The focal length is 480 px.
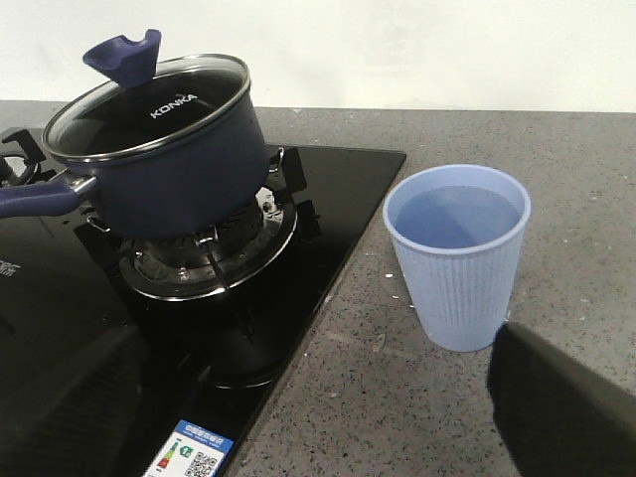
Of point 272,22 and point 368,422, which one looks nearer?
point 368,422

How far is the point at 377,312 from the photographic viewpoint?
0.376 meters

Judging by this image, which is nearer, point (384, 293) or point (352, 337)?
point (352, 337)

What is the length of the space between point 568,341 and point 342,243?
195mm

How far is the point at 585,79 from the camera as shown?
499mm

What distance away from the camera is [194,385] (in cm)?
35.7

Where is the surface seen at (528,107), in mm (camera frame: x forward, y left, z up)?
(545, -230, 134)

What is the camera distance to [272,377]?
1.140 feet

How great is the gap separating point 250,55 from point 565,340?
52.0 cm

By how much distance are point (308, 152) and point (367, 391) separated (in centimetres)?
31.7

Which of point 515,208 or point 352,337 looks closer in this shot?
point 515,208

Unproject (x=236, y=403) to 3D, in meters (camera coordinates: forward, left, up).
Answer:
(0.338, 0.059, -0.121)

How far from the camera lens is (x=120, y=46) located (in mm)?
373

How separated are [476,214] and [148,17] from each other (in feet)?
1.896

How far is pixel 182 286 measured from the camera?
430 millimetres

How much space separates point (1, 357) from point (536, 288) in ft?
1.467

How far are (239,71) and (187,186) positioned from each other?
0.113 meters

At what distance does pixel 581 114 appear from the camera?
51.5cm

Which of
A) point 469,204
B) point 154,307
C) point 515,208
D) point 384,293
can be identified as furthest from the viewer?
point 154,307

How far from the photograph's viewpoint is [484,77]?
1.779ft

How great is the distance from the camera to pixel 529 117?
535 mm

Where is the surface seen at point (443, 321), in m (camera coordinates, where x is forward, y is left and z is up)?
(0.312, -0.078, -0.060)

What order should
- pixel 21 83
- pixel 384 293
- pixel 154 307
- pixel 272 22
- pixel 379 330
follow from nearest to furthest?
pixel 379 330 < pixel 384 293 < pixel 154 307 < pixel 272 22 < pixel 21 83
